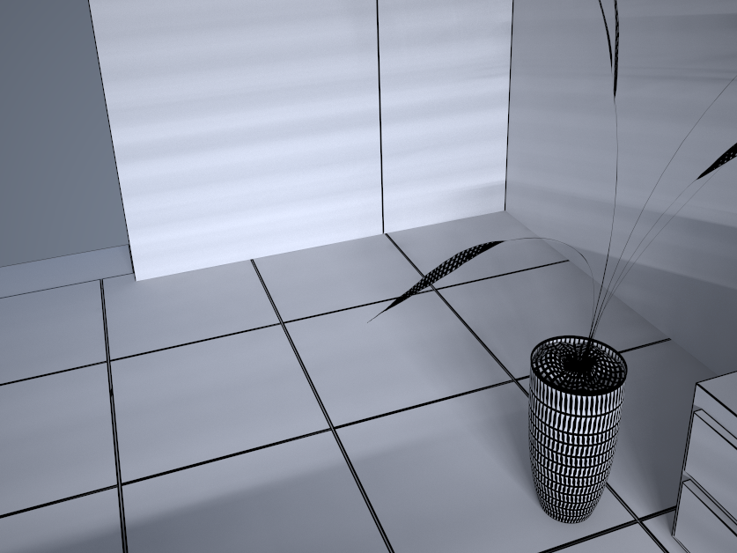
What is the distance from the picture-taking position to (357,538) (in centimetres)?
199

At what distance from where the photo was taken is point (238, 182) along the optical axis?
10.1 ft

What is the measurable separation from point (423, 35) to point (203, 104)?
925 millimetres

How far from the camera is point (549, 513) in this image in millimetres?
2010

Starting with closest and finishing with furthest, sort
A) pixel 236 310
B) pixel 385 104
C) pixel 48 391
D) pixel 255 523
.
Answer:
pixel 255 523, pixel 48 391, pixel 236 310, pixel 385 104

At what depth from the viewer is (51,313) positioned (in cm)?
294

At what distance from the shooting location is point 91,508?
210 cm

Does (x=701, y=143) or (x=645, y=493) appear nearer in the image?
(x=645, y=493)

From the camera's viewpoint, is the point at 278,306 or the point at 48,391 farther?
the point at 278,306

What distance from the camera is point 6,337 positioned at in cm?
281

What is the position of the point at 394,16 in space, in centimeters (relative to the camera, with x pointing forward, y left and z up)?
(298, -10, 103)

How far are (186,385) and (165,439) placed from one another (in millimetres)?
253

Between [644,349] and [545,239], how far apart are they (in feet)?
2.64

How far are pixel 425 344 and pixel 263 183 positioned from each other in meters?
0.97

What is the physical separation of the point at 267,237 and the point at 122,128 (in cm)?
75

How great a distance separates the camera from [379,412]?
2.40 meters

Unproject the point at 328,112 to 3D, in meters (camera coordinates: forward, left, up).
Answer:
(3.08, 0.16, 0.66)

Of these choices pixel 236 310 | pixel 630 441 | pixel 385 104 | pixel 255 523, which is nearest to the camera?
pixel 255 523

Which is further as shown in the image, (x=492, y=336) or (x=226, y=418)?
(x=492, y=336)

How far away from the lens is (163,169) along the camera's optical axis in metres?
2.95

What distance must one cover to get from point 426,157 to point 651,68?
43.9 inches

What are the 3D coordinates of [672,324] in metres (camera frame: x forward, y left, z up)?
(2.65, -1.02, -0.16)

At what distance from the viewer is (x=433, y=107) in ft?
10.6
